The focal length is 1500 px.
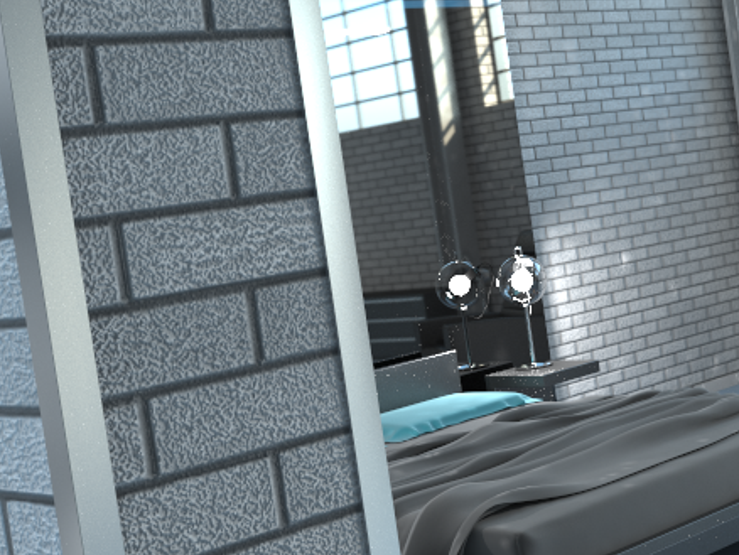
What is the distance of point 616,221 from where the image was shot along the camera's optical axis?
27.4ft

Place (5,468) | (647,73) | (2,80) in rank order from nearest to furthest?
(2,80)
(5,468)
(647,73)

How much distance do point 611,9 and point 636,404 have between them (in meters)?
3.35

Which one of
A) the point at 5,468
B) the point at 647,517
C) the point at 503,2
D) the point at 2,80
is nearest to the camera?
the point at 2,80

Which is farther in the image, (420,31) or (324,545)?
(420,31)

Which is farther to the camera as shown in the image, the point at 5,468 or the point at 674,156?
the point at 674,156

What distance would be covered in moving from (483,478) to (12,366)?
378cm

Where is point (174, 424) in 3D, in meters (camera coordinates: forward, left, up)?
(1.25, 0.16, -0.12)

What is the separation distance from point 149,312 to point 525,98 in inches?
270

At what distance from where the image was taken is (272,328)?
4.32 ft

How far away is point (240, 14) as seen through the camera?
1.31 metres

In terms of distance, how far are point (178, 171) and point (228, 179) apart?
50 mm

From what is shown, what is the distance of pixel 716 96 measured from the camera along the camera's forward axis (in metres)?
9.01

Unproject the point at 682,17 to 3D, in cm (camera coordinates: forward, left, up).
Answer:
(885, -188, 157)

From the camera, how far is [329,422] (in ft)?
4.43

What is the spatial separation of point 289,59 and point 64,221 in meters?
0.27

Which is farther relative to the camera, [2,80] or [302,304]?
[302,304]

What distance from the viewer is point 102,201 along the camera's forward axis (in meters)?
1.22

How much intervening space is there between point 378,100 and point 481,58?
2.43ft

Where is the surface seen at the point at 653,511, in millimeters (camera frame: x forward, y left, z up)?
(4697, -900, -743)

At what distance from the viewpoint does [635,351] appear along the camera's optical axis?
8411 millimetres

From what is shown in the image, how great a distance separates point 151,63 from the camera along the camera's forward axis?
125cm

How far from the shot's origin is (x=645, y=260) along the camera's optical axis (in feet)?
27.9
